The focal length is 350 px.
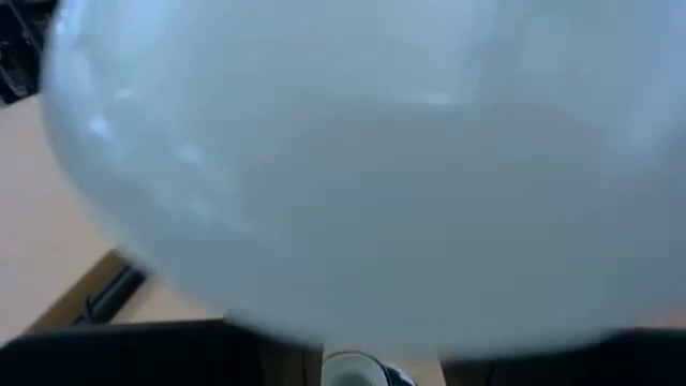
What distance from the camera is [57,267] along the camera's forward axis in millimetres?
368

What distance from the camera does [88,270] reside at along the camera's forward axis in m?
0.36

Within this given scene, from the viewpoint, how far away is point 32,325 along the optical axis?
309 mm

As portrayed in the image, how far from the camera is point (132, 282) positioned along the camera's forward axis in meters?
0.34

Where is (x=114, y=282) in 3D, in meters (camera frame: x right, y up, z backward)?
(-0.225, -0.086, -0.335)

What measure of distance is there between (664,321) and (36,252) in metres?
0.60

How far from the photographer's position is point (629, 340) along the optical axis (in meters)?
0.04

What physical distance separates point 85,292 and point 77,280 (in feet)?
0.08

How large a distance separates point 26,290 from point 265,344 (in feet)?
1.46

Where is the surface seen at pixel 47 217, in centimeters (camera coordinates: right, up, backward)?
(-38.8, -3.0, -44.7)

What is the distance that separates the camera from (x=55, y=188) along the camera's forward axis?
0.51m

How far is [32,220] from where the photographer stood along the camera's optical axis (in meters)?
0.44

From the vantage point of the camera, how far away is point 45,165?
57.1 centimetres

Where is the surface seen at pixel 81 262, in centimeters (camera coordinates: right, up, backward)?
(-28.4, -7.3, -36.9)

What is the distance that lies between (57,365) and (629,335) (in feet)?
0.20

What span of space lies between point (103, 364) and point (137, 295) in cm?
35.0

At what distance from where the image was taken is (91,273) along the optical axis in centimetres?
35.4
